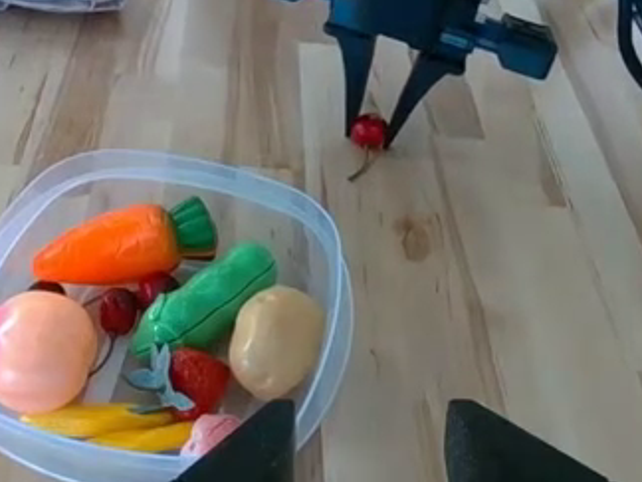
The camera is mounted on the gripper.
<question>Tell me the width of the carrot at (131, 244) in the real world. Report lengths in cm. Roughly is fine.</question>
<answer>Approximately 4 centimetres</answer>
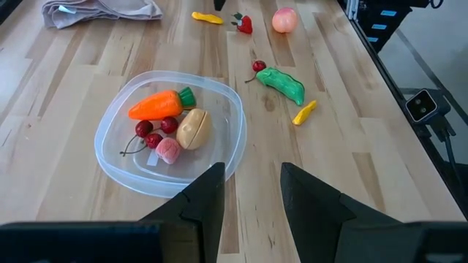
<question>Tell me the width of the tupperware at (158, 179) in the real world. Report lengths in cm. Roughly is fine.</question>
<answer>Approximately 21 centimetres</answer>
